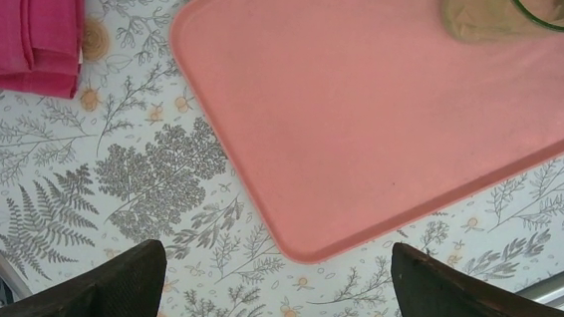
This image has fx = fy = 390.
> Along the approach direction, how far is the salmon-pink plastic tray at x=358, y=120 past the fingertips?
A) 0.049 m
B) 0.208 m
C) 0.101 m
B)
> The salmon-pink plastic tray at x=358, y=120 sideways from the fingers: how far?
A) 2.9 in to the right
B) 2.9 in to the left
A)
